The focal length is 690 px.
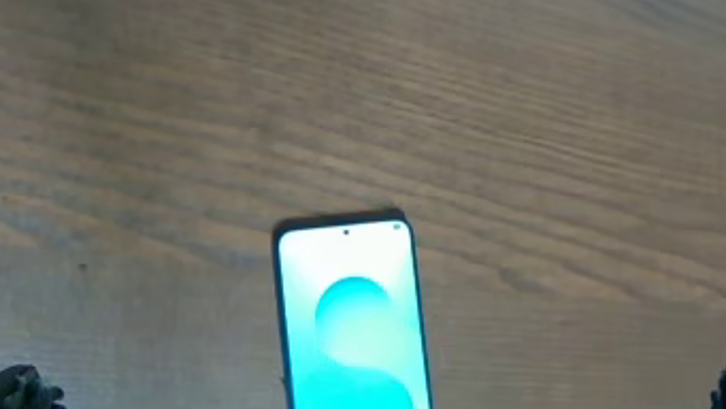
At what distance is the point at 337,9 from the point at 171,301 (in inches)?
6.93

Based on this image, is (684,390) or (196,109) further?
(684,390)

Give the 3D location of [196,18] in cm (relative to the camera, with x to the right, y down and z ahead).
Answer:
(-8.3, -9.4, 34.7)

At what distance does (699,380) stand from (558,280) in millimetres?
128

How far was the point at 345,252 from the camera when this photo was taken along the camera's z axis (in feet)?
1.169

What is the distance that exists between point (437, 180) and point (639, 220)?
0.149 m

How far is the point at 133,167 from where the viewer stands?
329 mm

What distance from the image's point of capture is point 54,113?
319 millimetres

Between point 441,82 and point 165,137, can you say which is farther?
point 441,82

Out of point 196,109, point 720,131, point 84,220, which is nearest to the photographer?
point 84,220

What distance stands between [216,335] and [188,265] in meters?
0.036

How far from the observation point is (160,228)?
0.331 metres

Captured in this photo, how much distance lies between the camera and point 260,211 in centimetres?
35.0

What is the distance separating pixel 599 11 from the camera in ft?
1.469

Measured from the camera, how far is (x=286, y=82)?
36.2 cm

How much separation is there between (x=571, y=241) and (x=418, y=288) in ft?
0.358

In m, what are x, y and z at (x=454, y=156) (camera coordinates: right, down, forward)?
(0.053, -0.028, 0.395)

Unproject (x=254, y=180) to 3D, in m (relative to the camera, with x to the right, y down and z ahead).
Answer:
(-0.054, -0.013, 0.350)

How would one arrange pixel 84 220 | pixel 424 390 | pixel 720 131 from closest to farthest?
1. pixel 84 220
2. pixel 424 390
3. pixel 720 131

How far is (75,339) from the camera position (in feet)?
1.030

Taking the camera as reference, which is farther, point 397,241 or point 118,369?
point 397,241

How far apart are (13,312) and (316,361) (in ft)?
0.450

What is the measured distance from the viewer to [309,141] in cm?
36.3
